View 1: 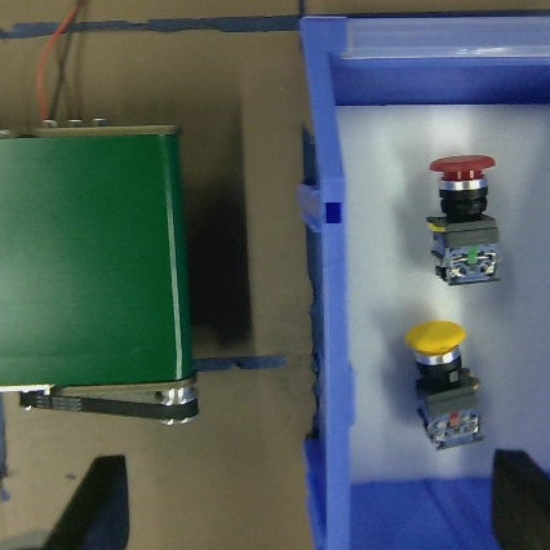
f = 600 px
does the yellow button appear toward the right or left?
right
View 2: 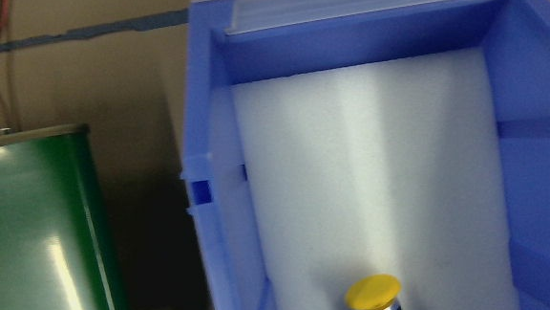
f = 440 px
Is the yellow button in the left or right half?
right
